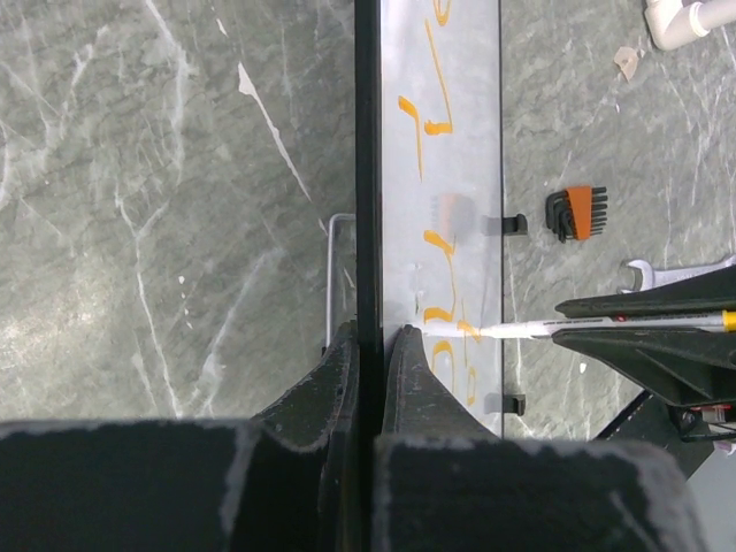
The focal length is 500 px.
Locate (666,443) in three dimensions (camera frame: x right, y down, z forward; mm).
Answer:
(329, 185, 518)

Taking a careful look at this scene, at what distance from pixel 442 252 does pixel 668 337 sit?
125mm

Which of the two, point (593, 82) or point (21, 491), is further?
point (593, 82)

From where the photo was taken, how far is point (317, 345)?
1.185 ft

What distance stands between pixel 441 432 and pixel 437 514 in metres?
0.044

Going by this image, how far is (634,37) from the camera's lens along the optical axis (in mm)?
495

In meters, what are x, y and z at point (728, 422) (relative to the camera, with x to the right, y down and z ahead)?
(0.186, 0.076, 0.240)

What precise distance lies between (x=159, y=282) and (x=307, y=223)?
104mm

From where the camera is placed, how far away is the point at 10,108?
0.947 ft

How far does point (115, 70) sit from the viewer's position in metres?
0.308

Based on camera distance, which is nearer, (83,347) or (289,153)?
(83,347)

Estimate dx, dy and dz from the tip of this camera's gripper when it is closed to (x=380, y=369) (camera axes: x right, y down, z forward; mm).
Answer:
(-2, 2, -43)

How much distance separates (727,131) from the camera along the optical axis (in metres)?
0.564

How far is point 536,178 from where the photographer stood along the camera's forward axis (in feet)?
1.451

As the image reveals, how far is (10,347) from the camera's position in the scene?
0.950ft

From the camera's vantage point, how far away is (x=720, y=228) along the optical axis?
1.843 feet

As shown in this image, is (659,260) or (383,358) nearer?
(383,358)

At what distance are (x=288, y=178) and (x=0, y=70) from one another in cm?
16.6

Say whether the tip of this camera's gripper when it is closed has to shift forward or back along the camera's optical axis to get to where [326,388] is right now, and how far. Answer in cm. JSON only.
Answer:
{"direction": "back", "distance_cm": 5.3}

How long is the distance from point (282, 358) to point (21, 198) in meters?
0.179

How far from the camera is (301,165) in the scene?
1.164ft

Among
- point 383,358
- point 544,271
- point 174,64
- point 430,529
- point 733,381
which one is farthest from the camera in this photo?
point 544,271

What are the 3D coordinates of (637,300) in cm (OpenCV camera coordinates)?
(13.2, 1.2, 23.2)

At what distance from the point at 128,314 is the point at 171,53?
16.5 centimetres

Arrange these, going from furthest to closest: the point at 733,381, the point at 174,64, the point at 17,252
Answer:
the point at 174,64 > the point at 17,252 > the point at 733,381

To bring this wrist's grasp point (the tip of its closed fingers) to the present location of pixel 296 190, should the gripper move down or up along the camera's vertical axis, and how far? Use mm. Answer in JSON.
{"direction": "up", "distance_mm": 78}

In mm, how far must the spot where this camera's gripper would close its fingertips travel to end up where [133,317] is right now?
221
